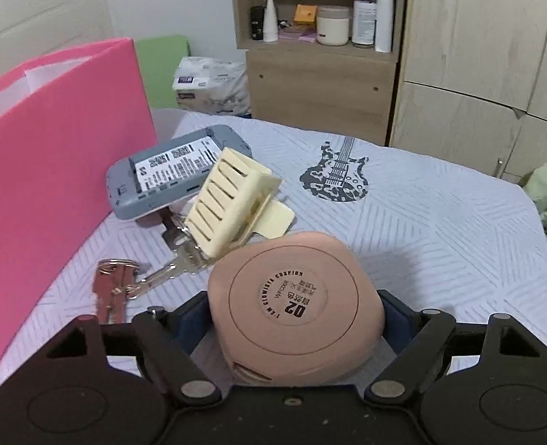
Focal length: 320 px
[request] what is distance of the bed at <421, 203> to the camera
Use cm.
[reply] 21.6 cm
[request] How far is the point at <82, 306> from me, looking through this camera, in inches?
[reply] 6.6 in
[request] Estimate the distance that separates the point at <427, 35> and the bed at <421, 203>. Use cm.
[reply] 70.4 cm
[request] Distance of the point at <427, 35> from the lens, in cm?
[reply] 65.5 cm
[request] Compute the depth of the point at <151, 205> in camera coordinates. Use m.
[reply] 0.185 m
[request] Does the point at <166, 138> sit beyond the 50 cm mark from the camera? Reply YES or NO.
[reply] NO
